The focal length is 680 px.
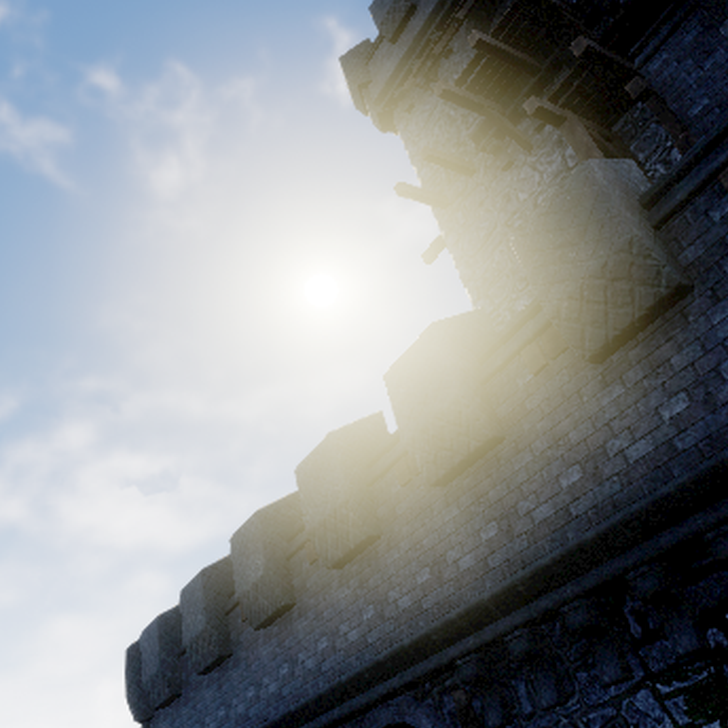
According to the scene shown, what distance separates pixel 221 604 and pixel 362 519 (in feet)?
19.9

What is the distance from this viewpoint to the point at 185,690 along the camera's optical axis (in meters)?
16.5

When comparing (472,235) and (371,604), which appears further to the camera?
(472,235)

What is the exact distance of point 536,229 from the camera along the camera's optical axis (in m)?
7.84

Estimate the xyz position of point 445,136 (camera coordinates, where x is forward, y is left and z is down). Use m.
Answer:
(18.61, -2.31, -6.47)

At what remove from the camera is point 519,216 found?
15887mm

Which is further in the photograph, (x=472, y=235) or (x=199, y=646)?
(x=472, y=235)

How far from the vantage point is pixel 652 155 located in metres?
13.0

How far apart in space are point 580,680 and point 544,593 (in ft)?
3.26

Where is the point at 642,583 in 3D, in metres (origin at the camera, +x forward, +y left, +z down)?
(7.09, -2.83, 2.19)

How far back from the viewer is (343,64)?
22069mm

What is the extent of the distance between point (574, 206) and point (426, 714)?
7299 mm

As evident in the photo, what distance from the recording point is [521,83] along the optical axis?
15.6 metres

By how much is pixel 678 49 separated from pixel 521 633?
880 centimetres

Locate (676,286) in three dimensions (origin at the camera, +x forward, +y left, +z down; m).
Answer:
(6.60, -3.07, -0.78)

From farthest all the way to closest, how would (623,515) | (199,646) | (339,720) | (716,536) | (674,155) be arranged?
(199,646) → (674,155) → (339,720) → (623,515) → (716,536)

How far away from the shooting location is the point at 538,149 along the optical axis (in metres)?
15.6

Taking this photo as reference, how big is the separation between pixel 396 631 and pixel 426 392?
358cm

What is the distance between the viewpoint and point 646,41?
10.7m

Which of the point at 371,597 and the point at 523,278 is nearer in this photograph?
the point at 371,597

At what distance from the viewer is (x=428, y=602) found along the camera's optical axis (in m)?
9.61

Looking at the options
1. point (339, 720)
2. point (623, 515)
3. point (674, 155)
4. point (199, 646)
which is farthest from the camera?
point (199, 646)

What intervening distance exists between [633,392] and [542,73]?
10.7 meters
